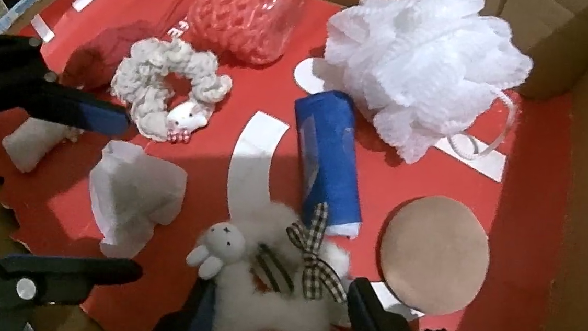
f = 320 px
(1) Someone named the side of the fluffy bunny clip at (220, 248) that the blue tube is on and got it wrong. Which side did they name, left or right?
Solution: left
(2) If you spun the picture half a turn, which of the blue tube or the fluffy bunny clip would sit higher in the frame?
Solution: the fluffy bunny clip
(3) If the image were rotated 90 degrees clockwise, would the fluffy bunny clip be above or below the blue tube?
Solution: above
